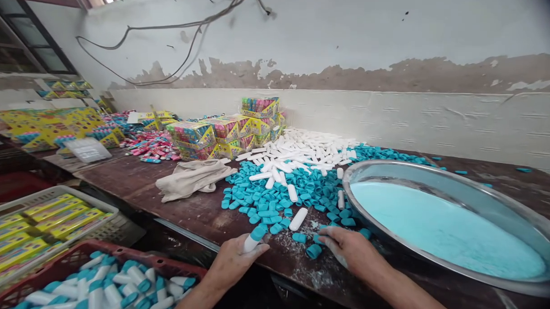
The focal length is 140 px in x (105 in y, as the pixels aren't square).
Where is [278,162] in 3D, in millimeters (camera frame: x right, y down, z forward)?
(15, 46, 611)

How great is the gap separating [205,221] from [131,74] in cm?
179.3

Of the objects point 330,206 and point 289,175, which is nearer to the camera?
point 330,206

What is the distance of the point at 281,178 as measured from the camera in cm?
49.2

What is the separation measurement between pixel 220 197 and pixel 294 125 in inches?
31.01

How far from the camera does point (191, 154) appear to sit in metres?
0.637

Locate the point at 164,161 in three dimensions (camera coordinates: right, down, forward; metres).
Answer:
(-0.544, 0.044, 0.662)

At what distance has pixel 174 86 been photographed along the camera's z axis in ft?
3.768

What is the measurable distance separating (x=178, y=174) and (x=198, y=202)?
144 mm

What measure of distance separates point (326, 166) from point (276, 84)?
0.728 m

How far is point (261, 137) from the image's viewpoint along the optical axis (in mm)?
801

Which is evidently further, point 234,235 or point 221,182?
point 221,182

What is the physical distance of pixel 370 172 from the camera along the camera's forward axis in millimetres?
503

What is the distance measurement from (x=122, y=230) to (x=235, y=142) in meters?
0.895

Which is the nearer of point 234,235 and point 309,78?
point 234,235

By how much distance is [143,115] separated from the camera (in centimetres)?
122.9

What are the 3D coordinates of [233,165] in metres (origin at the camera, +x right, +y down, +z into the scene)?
(-0.194, 0.067, 0.653)

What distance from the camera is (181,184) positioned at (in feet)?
1.462

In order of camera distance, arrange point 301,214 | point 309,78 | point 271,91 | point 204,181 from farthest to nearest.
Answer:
point 271,91, point 309,78, point 204,181, point 301,214

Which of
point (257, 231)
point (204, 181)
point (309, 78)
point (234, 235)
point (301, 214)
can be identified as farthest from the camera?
point (309, 78)

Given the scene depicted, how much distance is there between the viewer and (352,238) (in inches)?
9.46

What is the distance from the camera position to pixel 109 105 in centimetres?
164.0

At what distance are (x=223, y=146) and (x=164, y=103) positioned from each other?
1.234 m
